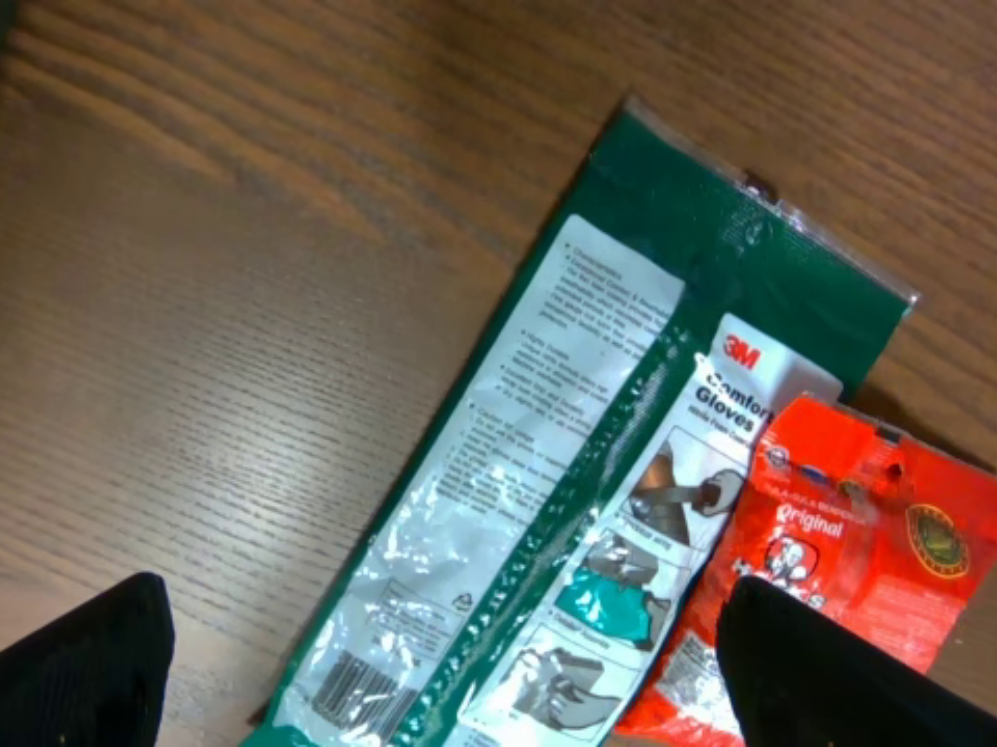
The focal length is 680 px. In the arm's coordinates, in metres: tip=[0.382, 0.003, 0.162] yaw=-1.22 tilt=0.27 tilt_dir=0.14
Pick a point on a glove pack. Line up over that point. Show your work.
Glove pack: pixel (580, 499)
Going straight down, the gripper lands at: (413, 377)
Gap right in the picture ≈ 0.064 m
Gap up in the picture ≈ -0.045 m
Picture right, in the arm's axes = (cos(yaw), sin(yaw)) = (cos(-1.22), sin(-1.22)) = (0.344, -0.939)
Picture up, in the arm's axes = (-sin(yaw), cos(yaw)) = (0.939, 0.344)
Move = gap right · picture right + gap up · picture up = 0.064 · (0.344, -0.939) + (-0.045) · (0.939, 0.344) = (-0.020, -0.076) m
Target = tip + move = (0.382, 0.003) + (-0.020, -0.076) = (0.362, -0.073) m
Length of the move = √((-0.020)² + (-0.076)²) = 0.079 m
Lined up before moving (within 0.02 m)? 0.079 ≥ 0.02, so no
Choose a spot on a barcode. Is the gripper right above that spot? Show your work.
Barcode: pixel (364, 675)
Going straight down, the gripper lands at: (413, 377)
Gap right in the picture ≈ -0.021 m
Gap up in the picture ≈ -0.123 m
Picture right, in the arm's axes = (cos(yaw), sin(yaw)) = (cos(-1.22), sin(-1.22)) = (0.344, -0.939)
Picture up, in the arm's axes = (-sin(yaw), cos(yaw)) = (0.939, 0.344)
Move = gap right · picture right + gap up · picture up = -0.021 · (0.344, -0.939) + (-0.123) · (0.939, 0.344) = (-0.123, -0.023) m
Target = tip + move = (0.382, 0.003) + (-0.123, -0.023) = (0.259, -0.020) m
Length of the move = √((-0.123)² + (-0.023)²) = 0.125 m
Lined up (within 0.02 m)? 0.125 ≥ 0.02, so no
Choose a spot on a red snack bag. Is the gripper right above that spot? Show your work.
Red snack bag: pixel (831, 582)
Going straight down, the gripper lands at: (413, 377)
Gap right in the picture ≈ 0.155 m
Gap up in the picture ≈ -0.071 m
Picture right, in the arm's axes = (cos(yaw), sin(yaw)) = (cos(-1.22), sin(-1.22)) = (0.344, -0.939)
Picture up, in the arm's axes = (-sin(yaw), cos(yaw)) = (0.939, 0.344)
Move = gap right · picture right + gap up · picture up = 0.155 · (0.344, -0.939) + (-0.071) · (0.939, 0.344) = (-0.013, -0.170) m
Target = tip + move = (0.382, 0.003) + (-0.013, -0.170) = (0.369, -0.167) m
Length of the move = √((-0.013)² + (-0.170)²) = 0.170 m
Lined up (within 0.02 m)? 0.170 ≥ 0.02, so no
